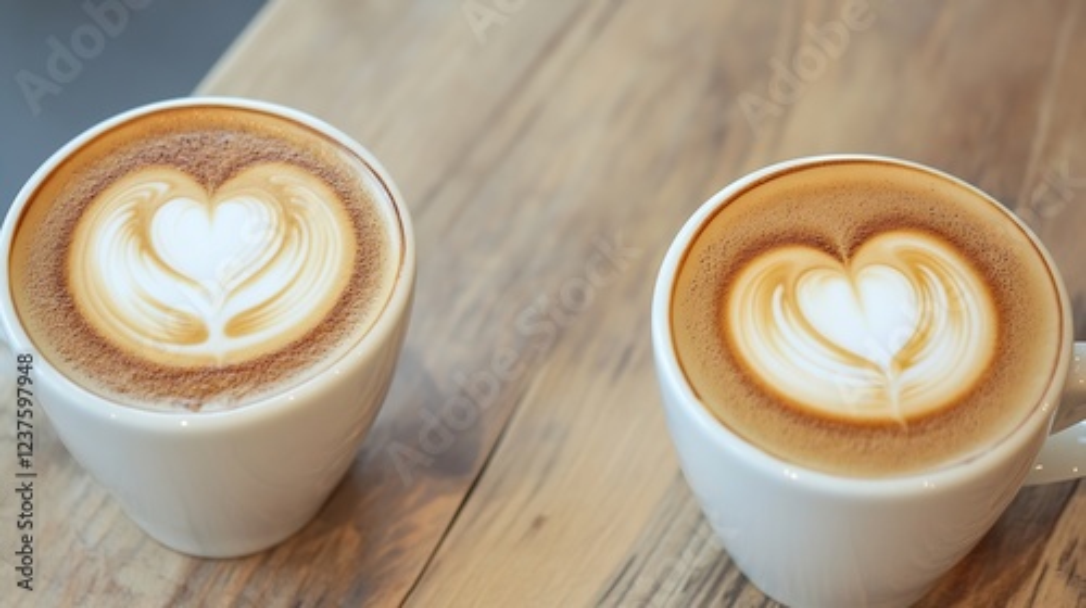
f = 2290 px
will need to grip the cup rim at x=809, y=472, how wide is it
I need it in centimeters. It's about 8.9 centimeters across.
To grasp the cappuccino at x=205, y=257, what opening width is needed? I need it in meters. Looks like 0.090 meters.
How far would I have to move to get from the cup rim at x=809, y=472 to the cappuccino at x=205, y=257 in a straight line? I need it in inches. Estimated: 5.9 inches.
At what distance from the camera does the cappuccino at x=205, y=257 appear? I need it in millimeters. Approximately 529 millimeters.
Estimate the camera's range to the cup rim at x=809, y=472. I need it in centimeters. The cup rim at x=809, y=472 sits about 48.4 centimeters away.
